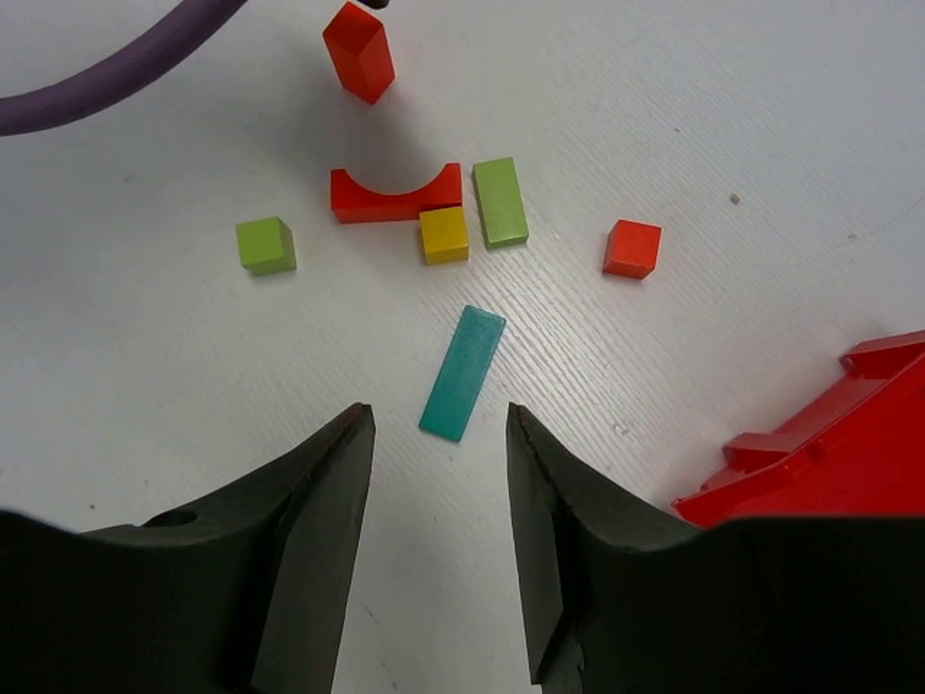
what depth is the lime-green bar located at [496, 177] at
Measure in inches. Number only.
13

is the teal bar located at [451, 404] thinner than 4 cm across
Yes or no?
yes

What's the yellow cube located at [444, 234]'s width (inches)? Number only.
1

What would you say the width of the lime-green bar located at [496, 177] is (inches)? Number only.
1

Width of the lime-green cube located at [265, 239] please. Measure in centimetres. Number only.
3

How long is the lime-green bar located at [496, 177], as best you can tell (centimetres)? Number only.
5

